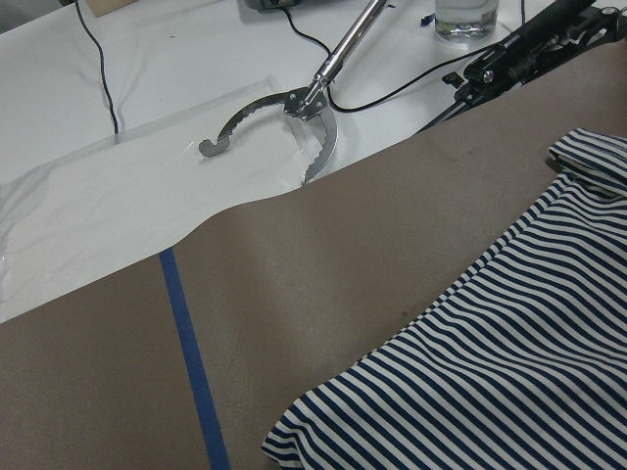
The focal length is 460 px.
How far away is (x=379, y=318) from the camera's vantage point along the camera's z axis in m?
0.259

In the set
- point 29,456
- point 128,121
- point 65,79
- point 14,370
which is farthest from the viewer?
point 65,79

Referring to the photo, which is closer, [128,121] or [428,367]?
[428,367]

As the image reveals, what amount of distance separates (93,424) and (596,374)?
264 millimetres

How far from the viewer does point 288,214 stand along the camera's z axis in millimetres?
309

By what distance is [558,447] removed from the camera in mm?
204

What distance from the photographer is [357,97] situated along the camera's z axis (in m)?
0.516

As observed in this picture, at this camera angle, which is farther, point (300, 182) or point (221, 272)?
point (300, 182)

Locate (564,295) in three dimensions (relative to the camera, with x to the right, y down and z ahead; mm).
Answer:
(129, 30, 235)

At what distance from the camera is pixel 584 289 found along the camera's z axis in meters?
0.235

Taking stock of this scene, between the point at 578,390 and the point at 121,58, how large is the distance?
27.12 inches

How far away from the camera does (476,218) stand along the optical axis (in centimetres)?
28.0

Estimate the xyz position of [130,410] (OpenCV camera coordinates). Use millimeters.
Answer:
(-104, 98, 258)

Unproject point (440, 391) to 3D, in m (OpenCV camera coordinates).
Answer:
(0.060, 0.073, 0.216)

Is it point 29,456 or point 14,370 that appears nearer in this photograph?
point 29,456

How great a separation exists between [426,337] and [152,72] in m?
0.551

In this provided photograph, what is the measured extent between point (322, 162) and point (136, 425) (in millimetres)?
289

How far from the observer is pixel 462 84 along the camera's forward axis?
43.9 cm

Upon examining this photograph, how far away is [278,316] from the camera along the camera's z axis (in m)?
0.270

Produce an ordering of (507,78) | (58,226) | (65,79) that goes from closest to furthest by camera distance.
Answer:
(507,78) < (58,226) < (65,79)

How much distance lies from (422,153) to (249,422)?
0.671 ft

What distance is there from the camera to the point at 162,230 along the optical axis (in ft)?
1.519
